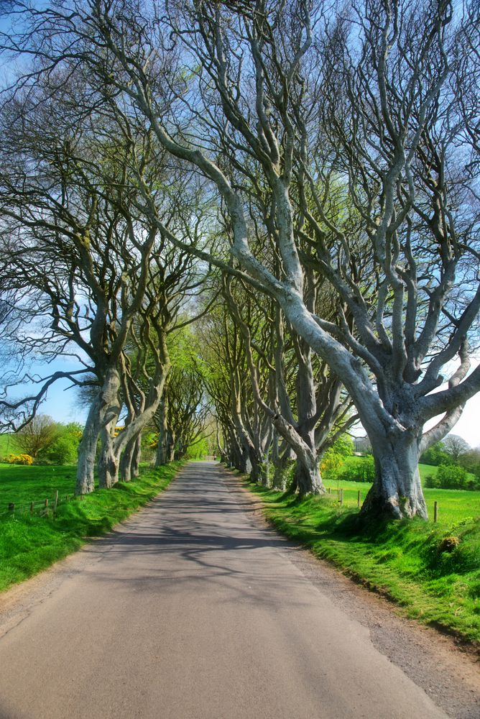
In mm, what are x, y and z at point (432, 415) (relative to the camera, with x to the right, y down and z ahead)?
(3715, 1072, 10305)

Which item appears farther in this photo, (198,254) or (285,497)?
(285,497)

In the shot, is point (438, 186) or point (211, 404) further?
point (211, 404)

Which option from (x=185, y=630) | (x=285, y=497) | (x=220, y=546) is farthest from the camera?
(x=285, y=497)

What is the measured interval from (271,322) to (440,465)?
105 feet

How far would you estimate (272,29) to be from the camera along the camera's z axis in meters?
11.4

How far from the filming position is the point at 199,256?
11266 millimetres

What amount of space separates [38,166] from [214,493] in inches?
593

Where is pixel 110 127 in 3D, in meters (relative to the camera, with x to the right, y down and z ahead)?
(-3.82, -6.82, 15.76)

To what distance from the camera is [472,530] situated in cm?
743

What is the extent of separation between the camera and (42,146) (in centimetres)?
1381

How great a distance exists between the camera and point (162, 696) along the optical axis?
3.66 meters

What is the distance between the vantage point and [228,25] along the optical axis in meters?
11.9

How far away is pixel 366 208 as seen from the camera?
14234 mm

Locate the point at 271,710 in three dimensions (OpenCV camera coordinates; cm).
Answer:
(21, 230, 351)

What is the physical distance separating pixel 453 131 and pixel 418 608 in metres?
9.88

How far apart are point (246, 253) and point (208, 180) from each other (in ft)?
28.2

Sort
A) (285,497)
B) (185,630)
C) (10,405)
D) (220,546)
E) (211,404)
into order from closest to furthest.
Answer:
(185,630) → (220,546) → (10,405) → (285,497) → (211,404)

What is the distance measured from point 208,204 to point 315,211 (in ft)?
13.5

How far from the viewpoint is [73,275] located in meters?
17.3

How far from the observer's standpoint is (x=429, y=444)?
1076cm

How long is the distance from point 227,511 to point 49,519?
22.7 ft

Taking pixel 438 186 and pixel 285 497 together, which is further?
pixel 285 497
